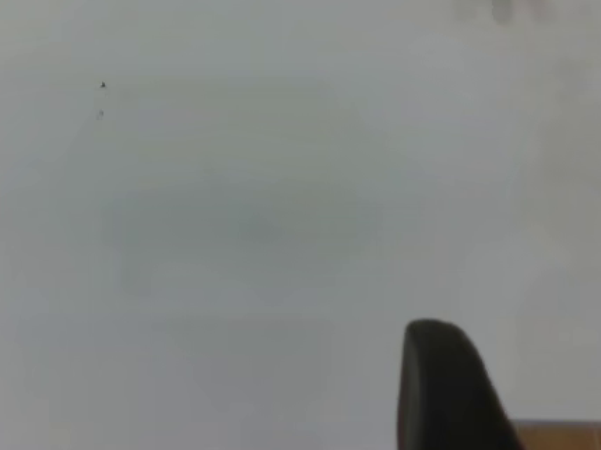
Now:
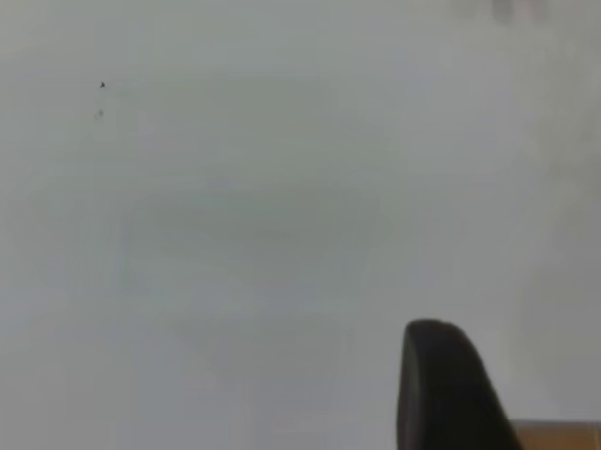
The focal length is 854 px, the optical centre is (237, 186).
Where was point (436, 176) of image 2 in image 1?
[436, 177]
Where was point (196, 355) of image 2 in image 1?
[195, 356]
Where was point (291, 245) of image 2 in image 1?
[290, 245]
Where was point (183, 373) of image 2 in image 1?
[182, 374]
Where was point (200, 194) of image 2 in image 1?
[199, 195]
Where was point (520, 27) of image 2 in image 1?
[520, 27]
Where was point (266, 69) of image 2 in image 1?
[265, 69]
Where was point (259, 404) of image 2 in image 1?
[257, 405]
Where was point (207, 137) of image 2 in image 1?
[206, 138]
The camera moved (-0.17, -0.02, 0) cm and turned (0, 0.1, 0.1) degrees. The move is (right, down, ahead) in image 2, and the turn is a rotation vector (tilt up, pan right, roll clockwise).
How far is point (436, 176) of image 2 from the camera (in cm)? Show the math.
Match in image 1: (436, 177)
Lens distortion: small
Corrected for the turn = (436, 177) rotated by (0, -0.1, -0.1) degrees = (434, 177)
Parallax in x = 434 - 436 = -2 px, too small to triangulate
Depth by eye ≈ 51.3 cm
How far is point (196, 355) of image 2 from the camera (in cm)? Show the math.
Match in image 1: (195, 356)
Lens distortion: small
Corrected for the turn = (195, 356) rotated by (0, -0.1, -0.1) degrees = (194, 356)
Parallax in x = 194 - 196 = -2 px, too small to triangulate
Depth by eye ≈ 47.1 cm
